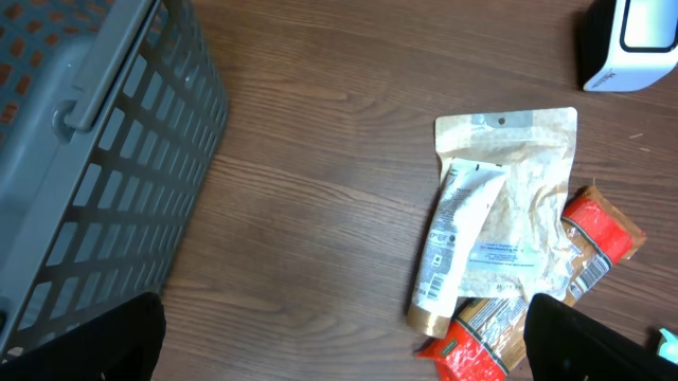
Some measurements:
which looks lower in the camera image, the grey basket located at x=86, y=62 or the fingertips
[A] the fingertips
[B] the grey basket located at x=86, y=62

A

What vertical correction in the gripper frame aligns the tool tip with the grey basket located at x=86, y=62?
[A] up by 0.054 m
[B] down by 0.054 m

A

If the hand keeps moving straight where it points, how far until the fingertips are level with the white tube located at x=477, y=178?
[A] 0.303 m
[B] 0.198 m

A

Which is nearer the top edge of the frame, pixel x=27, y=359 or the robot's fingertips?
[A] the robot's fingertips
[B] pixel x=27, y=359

A

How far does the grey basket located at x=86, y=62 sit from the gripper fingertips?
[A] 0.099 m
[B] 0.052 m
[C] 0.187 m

C

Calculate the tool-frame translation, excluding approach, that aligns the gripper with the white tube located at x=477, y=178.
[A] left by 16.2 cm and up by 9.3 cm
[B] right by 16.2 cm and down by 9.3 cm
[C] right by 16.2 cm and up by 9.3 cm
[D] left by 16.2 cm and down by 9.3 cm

B

